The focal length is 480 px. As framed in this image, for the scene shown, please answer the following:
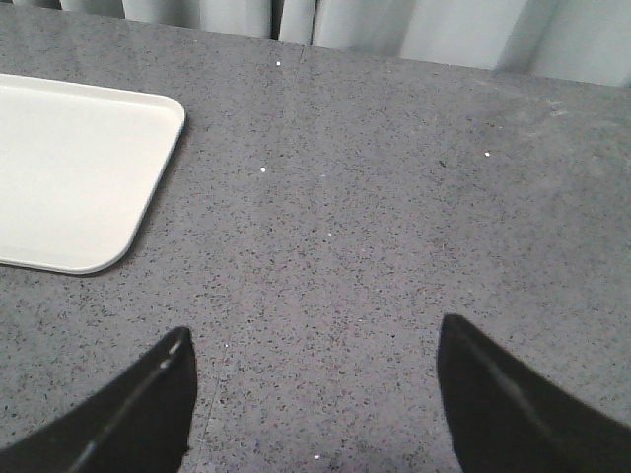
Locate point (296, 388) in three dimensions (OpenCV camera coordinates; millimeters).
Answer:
(-11, 112, 332)

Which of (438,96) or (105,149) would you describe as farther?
(438,96)

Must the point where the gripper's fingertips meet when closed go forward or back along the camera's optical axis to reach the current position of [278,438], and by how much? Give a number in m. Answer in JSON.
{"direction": "forward", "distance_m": 0.195}

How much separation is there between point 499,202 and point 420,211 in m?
0.080

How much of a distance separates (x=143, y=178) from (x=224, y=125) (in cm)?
10.6

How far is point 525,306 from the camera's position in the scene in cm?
39.0

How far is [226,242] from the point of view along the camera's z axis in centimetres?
40.7

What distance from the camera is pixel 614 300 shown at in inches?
15.84

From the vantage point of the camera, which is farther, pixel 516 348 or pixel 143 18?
pixel 143 18

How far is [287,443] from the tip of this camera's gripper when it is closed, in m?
0.221

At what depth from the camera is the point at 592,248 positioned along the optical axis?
1.432 ft

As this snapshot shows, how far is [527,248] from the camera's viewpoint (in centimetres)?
43.0

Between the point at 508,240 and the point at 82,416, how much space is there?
41.5 cm

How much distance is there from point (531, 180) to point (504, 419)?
1.495ft

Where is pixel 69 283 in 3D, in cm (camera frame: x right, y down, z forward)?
(-18.3, 4.4, 36.9)

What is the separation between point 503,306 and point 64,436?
0.370 metres

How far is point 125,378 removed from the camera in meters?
0.088

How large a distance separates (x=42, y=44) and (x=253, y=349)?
461mm

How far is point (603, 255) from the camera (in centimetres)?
43.3

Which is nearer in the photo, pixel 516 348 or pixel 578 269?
pixel 516 348

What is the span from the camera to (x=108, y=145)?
0.468 meters

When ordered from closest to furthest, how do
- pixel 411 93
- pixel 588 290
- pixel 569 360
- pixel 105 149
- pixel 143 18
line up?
pixel 569 360, pixel 588 290, pixel 105 149, pixel 411 93, pixel 143 18

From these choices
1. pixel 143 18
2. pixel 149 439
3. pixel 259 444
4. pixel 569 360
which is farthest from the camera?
pixel 143 18

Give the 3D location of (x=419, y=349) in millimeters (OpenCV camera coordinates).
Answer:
(79, 92, 359)

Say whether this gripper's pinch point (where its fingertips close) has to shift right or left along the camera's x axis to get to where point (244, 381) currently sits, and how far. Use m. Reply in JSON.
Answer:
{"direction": "left", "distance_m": 0.050}

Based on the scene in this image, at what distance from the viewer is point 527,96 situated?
584mm

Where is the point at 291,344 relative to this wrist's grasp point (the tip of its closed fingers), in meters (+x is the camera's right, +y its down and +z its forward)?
(-0.018, 0.055, 0.236)
